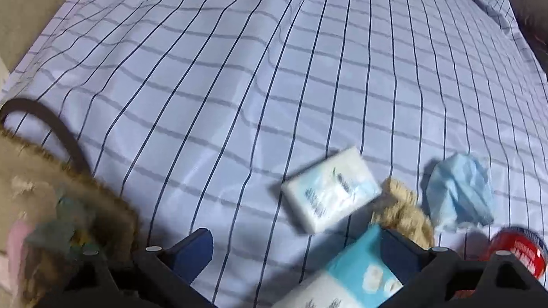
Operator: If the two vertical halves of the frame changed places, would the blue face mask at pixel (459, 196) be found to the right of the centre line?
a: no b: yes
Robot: a
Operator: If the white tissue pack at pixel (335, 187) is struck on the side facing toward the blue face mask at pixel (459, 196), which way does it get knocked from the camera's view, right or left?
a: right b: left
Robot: b
